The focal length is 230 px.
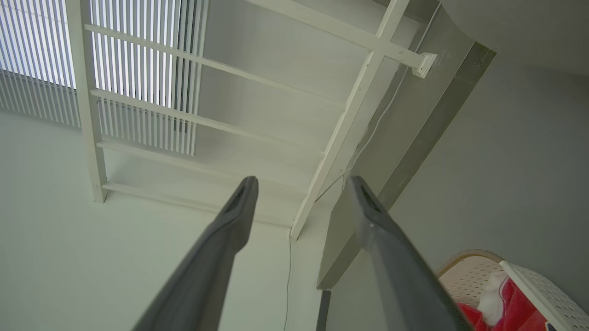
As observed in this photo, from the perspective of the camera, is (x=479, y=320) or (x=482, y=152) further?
(x=482, y=152)

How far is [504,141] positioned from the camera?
1.544ft

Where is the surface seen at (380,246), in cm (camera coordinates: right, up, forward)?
(2.8, -2.7, 7.3)

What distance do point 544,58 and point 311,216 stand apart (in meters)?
0.95

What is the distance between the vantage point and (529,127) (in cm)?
42.7

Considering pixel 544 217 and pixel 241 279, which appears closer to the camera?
pixel 544 217

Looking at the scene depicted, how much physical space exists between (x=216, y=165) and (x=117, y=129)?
15.76 inches

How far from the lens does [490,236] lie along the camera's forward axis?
1.475 feet

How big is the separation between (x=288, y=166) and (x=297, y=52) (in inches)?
20.16

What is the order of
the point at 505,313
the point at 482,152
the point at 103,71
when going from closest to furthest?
the point at 505,313
the point at 482,152
the point at 103,71

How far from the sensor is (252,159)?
1084mm

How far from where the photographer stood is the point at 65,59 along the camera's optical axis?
85.6cm

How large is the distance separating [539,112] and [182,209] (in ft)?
3.75

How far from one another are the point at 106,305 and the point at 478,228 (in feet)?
4.02

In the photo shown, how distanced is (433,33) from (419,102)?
0.24 meters

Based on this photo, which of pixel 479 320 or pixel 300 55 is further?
pixel 300 55

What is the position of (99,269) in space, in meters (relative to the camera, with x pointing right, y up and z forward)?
(-0.749, -0.404, 0.840)

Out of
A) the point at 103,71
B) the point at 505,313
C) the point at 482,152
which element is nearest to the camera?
the point at 505,313

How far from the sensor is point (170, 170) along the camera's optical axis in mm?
983

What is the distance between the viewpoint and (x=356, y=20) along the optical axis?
0.83 meters

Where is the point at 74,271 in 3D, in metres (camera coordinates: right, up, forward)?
(-0.832, -0.407, 0.817)

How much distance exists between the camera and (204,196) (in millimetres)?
1001

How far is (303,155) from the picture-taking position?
1131 millimetres
